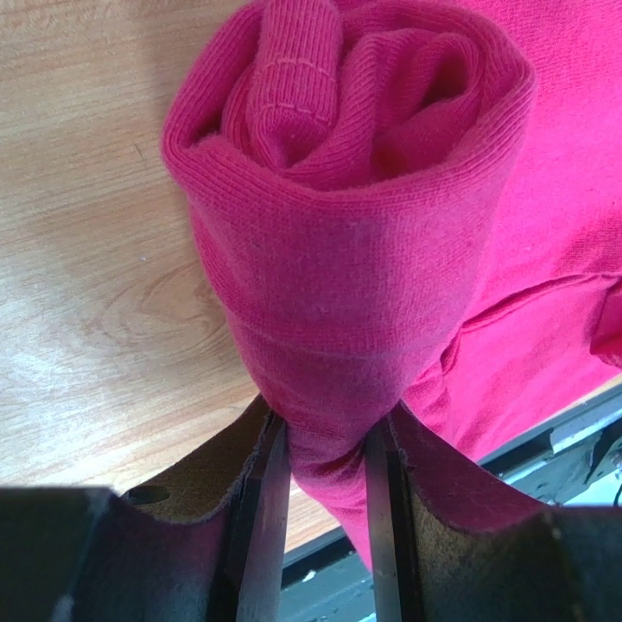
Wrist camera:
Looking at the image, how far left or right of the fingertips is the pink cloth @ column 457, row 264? 2 centimeters to the right
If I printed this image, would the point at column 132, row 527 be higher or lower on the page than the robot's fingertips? lower
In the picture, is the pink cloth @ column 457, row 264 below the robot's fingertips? no
